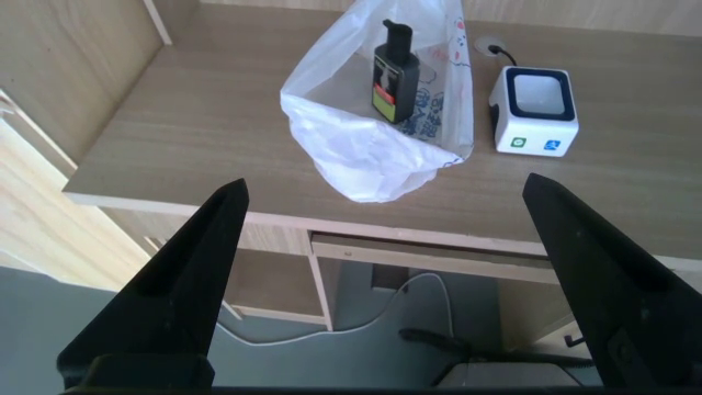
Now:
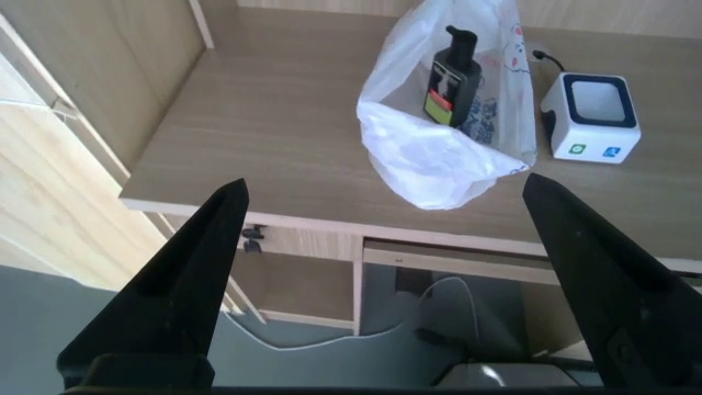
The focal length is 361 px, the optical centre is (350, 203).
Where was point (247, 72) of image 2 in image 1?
[201, 69]
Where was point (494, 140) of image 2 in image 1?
[438, 134]
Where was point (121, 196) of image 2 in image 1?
[64, 191]
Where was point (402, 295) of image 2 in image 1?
[378, 291]
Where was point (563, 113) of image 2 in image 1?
[504, 107]
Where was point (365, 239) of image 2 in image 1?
[312, 233]
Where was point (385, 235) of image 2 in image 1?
[327, 228]
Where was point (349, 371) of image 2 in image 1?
[322, 366]
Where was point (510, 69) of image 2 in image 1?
[453, 63]
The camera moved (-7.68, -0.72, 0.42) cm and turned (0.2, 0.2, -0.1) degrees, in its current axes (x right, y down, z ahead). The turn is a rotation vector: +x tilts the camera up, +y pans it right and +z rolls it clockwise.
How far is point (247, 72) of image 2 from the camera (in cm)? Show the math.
In image 1: (201, 69)
Lens distortion: small
Corrected for the turn = (201, 69) rotated by (-0.2, -0.2, 0.1) degrees = (200, 70)
Shift in x = 200 − 247 = -47 px
Pixels from centre = 200 − 350 = -150 px
Depth = (focal length × move right − pixels from centre × move ahead) ÷ shift = (361 × (-7.68) − (-150) × 0.42) ÷ (-47) = (-2772.48 − (-63)) ÷ (-47) = -2709.48 ÷ (-47) = 57.6 cm
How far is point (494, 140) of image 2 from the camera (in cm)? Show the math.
In image 1: (438, 134)
Lens distortion: small
Corrected for the turn = (438, 134) rotated by (-0.2, -0.2, 0.1) degrees = (437, 136)
Shift in x = 437 − 494 = -57 px
Pixels from centre = 437 − 350 = 87 px
Depth = (focal length × move right − pixels from centre × move ahead) ÷ shift = (361 × (-7.68) − 87 × 0.42) ÷ (-57) = (-2772.48 − 36.54) ÷ (-57) = -2809.02 ÷ (-57) = 49.3 cm
